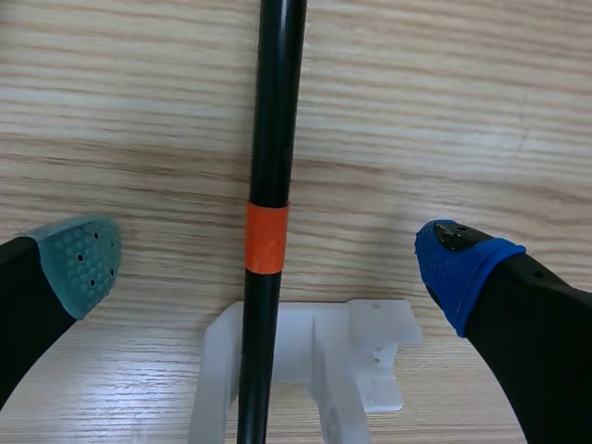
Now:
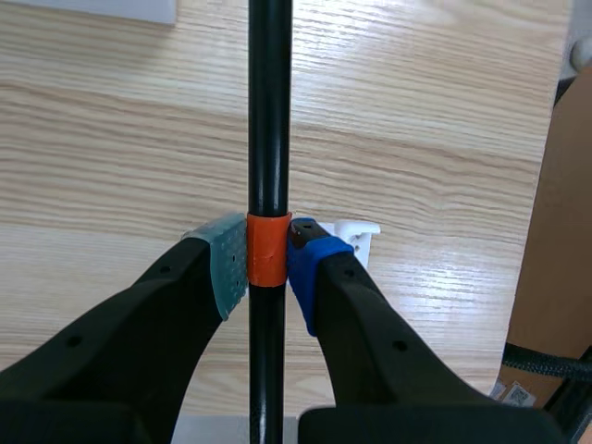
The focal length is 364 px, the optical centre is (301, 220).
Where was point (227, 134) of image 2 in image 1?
[178, 184]
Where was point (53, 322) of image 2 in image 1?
out of view
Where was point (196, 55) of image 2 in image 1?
[97, 39]
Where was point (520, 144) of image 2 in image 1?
out of view
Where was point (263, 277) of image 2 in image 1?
moved
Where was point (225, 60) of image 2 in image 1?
[156, 46]
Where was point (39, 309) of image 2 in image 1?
out of view
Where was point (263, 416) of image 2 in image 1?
moved
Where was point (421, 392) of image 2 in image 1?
on the gripper
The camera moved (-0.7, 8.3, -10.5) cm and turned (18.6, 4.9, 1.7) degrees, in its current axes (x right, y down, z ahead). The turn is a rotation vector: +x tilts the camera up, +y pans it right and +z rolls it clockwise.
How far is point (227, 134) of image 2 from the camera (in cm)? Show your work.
Match in image 1: (178, 184)
Lens distortion: small
Corrected for the turn = (178, 184) rotated by (-18.6, -4.9, -1.7) degrees = (139, 309)
Parallax in y = 309 - 134 = 175 px
Pixels from centre = 309 - 220 = 89 px
Depth = (focal length * move down - pixels from centre * move ahead) / parallax = (364 * 8.3 - 89 * (-10.5)) / 175 = (3021.2 - (-934.5)) / 175 = 3955.7 / 175 = 22.6 cm
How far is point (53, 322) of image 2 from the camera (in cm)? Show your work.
Match in image 1: out of view, so can't triangulate
Depth ~ 22.1 cm
